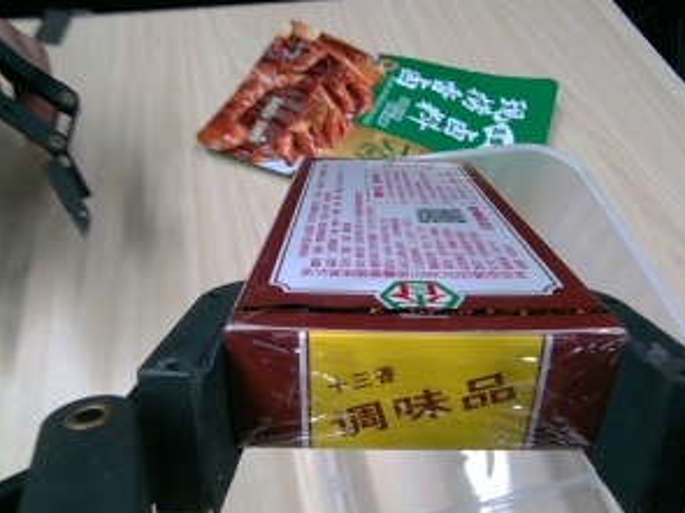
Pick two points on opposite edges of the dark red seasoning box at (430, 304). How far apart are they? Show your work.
Real size: about 5.7 cm
Opposite edges: (238, 304), (600, 304)
Apparent size = 600 - 238 = 362 px
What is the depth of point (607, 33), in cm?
46.7
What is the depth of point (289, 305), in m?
0.08
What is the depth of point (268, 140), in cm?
35.0
